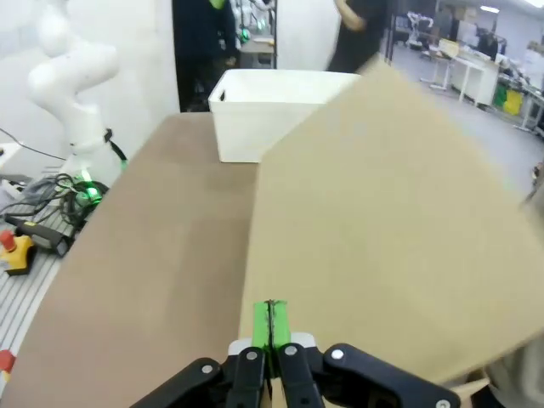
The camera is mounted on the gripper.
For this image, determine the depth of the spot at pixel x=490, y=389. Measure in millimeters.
370 mm

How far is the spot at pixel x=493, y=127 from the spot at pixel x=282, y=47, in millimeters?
3264 mm

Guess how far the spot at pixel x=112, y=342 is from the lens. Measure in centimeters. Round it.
34 cm

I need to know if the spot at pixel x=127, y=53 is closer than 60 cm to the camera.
no

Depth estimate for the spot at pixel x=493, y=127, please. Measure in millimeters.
3407 mm

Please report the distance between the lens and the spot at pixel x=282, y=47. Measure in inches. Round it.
82 in

